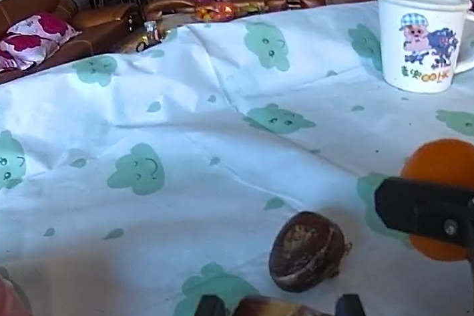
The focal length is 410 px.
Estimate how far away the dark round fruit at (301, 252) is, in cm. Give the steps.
Real span: about 3.4 cm
Edges: (274, 241), (339, 268)
Span in pixels = sqrt((339 - 274)^2 + (268 - 241)^2) = 70 px
Distance from the camera = focal length * real span / span in pixels = 410 * 3.4 / 70 = 19.9 cm
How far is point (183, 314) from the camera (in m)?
0.186
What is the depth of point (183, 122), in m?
0.342
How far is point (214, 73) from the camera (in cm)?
37.8
